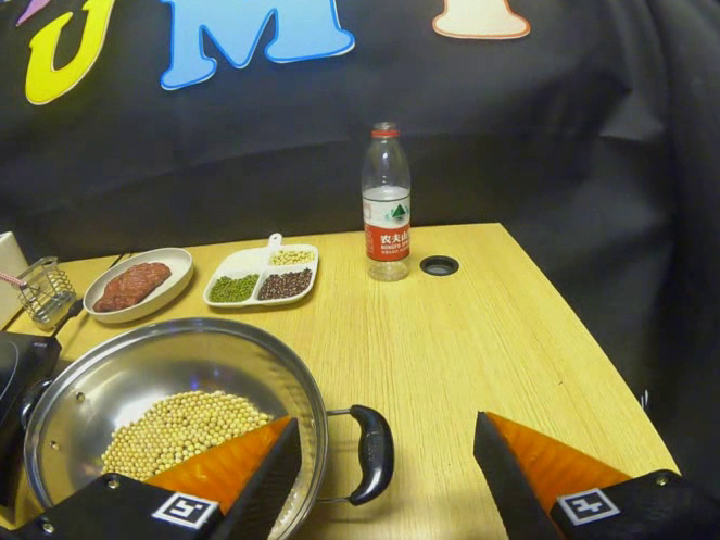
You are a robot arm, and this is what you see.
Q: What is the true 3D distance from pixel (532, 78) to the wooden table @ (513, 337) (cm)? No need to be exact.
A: 47 cm
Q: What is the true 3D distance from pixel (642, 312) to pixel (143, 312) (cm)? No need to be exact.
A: 87 cm
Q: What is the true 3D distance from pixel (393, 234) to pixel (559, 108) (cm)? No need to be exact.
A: 39 cm
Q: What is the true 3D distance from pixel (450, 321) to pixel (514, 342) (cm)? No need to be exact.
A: 8 cm
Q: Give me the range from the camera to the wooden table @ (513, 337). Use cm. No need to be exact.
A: 34 cm
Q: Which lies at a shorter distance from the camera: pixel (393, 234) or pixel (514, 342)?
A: Pixel (514, 342)
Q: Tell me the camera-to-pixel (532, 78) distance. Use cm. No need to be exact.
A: 45 cm
